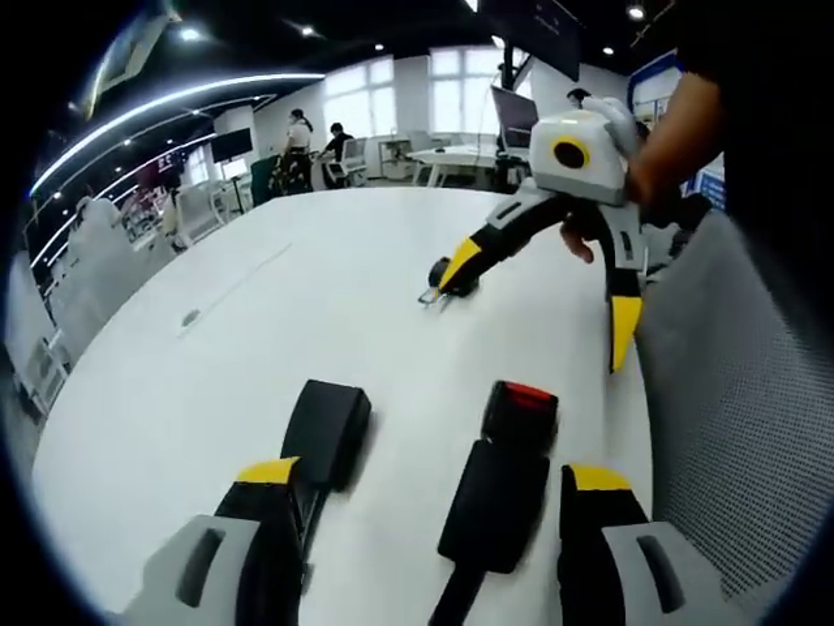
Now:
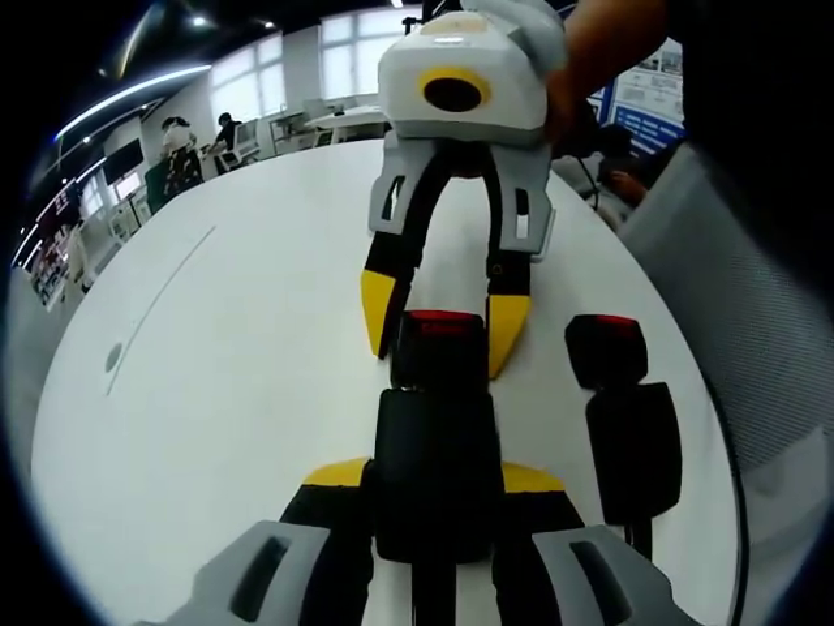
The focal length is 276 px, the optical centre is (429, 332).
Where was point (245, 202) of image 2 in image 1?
[326, 225]
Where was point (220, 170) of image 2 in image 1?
[327, 178]
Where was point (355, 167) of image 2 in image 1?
[422, 213]
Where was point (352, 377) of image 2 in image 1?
[336, 373]
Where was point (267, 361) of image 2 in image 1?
[293, 349]
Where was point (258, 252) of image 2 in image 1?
[319, 272]
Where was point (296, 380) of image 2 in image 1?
[304, 364]
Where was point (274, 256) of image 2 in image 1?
[328, 278]
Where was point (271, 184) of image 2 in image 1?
[352, 214]
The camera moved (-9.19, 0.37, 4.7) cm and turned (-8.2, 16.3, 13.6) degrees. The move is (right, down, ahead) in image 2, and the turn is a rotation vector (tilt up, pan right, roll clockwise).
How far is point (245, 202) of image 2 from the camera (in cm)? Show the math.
In image 1: (326, 225)
Lens distortion: too large to triangulate
Estimated depth ~ 36.2 cm
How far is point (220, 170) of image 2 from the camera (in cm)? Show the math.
In image 1: (327, 178)
Lens distortion: too large to triangulate
Estimated depth ~ 210.6 cm
